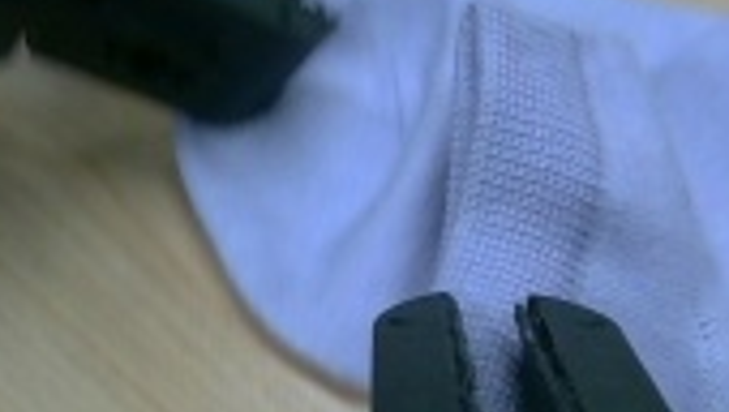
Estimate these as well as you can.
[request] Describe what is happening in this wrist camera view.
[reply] Dark gripper fingers at the bottom edge are over a pale lilac piece of fabric with a ribbed or woven band. The fabric lies on a light wood-look surface. Another dark object reaches in at the upper left.
[request] Where along the depth axis is the point located at [696, 186], counting from the camera, in mm?
[reply] 116
[request] Is the spot at [585, 233] set back farther from the camera than the spot at [233, 118]?
[reply] No
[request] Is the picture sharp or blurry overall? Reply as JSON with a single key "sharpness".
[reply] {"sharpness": "blurry"}
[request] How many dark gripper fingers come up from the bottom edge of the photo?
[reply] Two fingers
